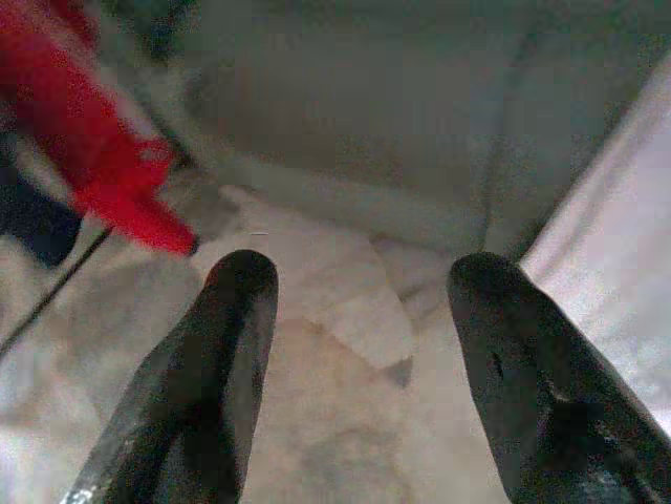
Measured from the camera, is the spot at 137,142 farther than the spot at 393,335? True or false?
false
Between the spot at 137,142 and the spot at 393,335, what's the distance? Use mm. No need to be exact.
My estimate is 485 millimetres.
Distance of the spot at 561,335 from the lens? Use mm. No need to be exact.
Maybe 66 millimetres.
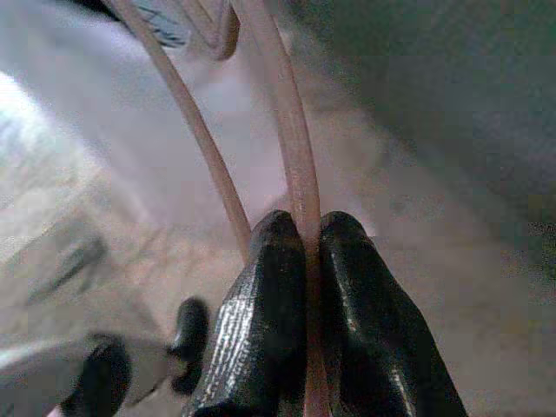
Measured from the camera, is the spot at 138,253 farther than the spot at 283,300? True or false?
true
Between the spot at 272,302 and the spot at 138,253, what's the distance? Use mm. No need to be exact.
My estimate is 772 millimetres.
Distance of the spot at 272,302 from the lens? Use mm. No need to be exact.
Maybe 61 millimetres.
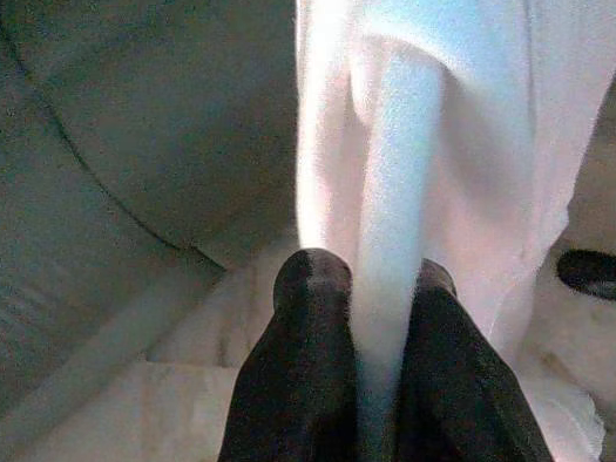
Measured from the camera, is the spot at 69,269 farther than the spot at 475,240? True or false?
true
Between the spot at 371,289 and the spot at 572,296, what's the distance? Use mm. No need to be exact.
My estimate is 743 millimetres.
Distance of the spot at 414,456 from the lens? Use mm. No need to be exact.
Maybe 60 millimetres.
